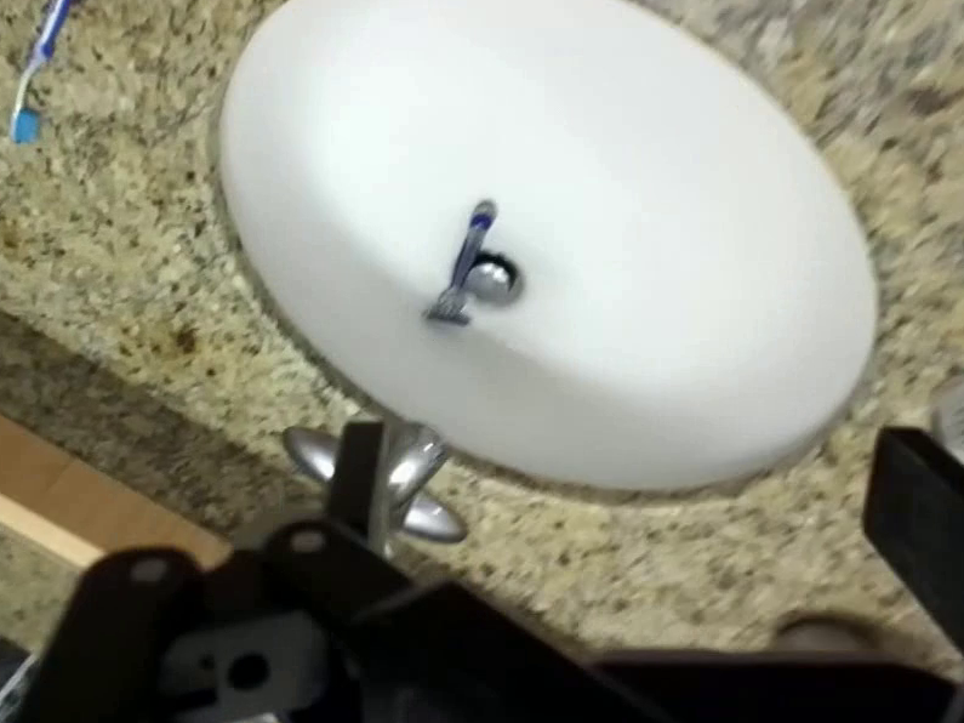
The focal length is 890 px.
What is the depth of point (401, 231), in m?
0.550
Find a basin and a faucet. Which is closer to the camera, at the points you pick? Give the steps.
Basin: pixel (452, 83), depth ≈ 47.4 cm
Faucet: pixel (415, 453), depth ≈ 55.2 cm
Comparison: 47.4 < 55.2
Closer: basin
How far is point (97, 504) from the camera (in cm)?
62.4
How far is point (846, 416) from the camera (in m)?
0.523
